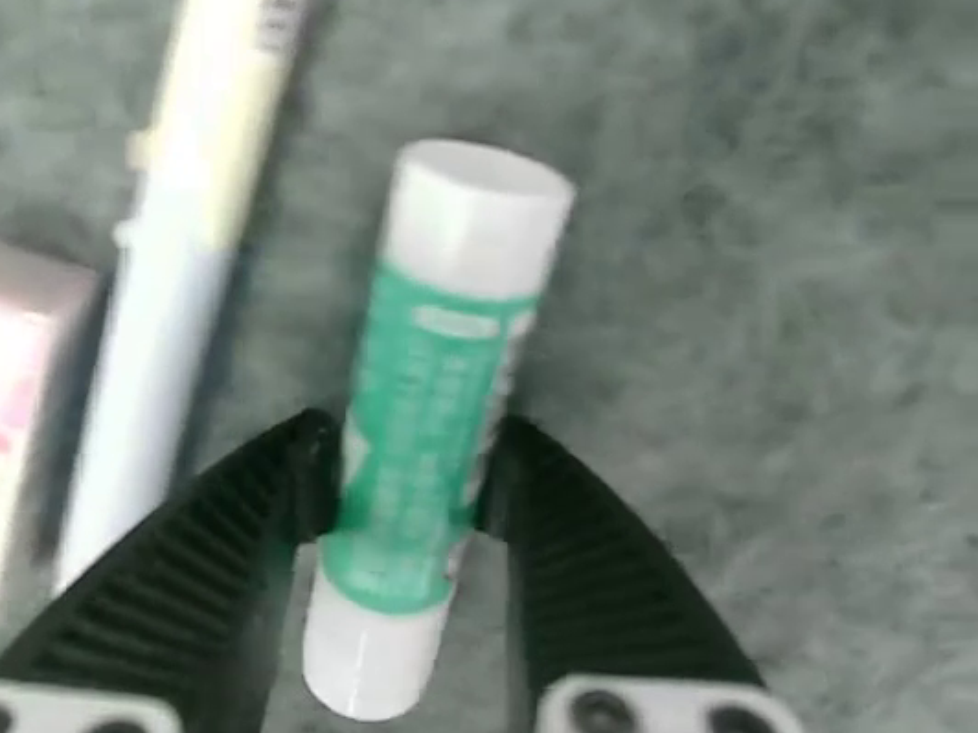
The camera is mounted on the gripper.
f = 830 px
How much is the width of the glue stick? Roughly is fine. 0.02 m
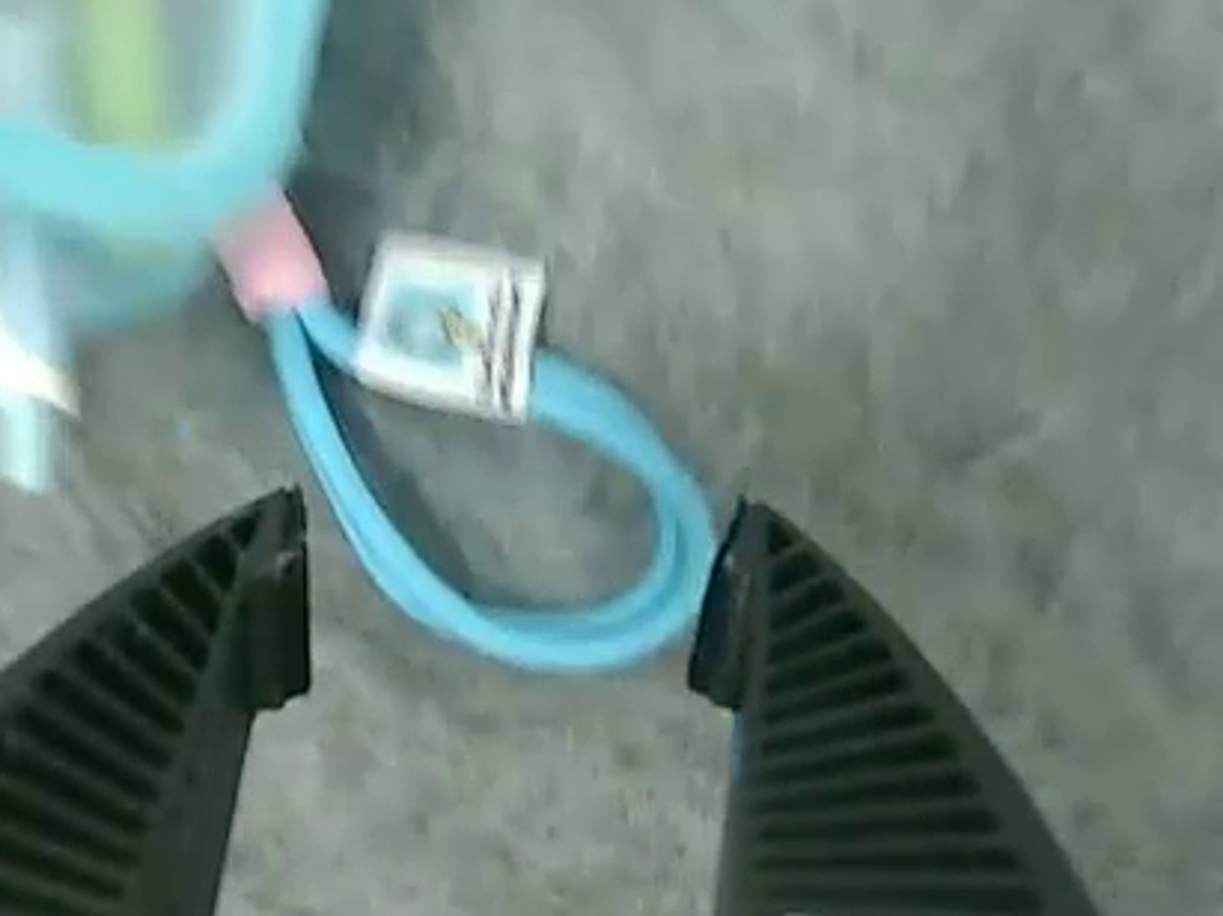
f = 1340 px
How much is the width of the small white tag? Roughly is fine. 0.03 m
